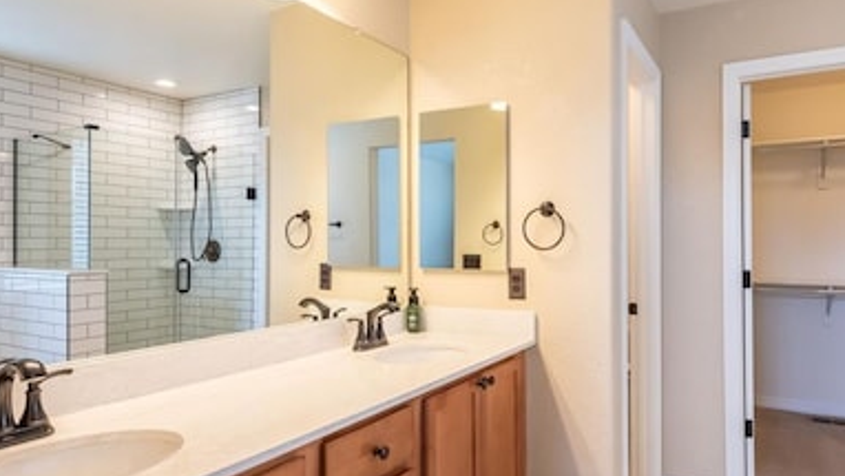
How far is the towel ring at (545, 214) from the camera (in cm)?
202.4
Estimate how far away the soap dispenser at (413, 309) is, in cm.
222.5
